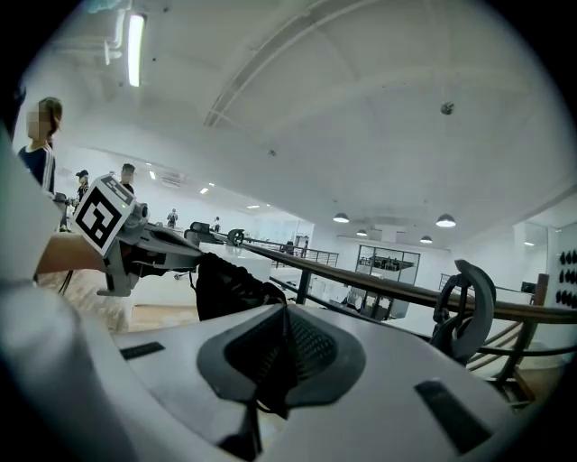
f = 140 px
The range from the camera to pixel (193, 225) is 1.96 meters.
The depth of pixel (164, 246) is 0.15 meters.
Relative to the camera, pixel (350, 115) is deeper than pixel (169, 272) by 1.14 meters.
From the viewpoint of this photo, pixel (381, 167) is 2.79 meters away.
